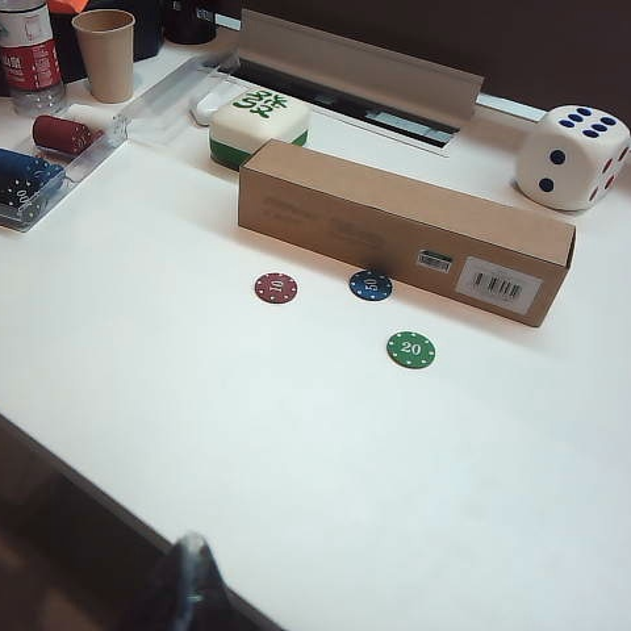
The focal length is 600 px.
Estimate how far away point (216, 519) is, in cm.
38.4
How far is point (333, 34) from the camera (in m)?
0.820
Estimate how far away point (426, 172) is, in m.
0.682
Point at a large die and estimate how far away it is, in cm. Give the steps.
Pixel: (571, 161)
Edge pixels: (547, 205), (596, 109)
Span in pixels = √((596 - 547)² + (205 - 109)²) = 108 px
Real span ≈ 10.8 cm
Distance from the camera = focal length · real span / span in pixels = 600 · 10.8 / 108 = 60.0 cm
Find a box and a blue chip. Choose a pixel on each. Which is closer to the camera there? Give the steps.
Box: at (494, 257), depth ≈ 49.1 cm
Blue chip: at (368, 285), depth ≈ 54.3 cm
Compare the depths: 49.1 < 54.3
Closer to the camera: box
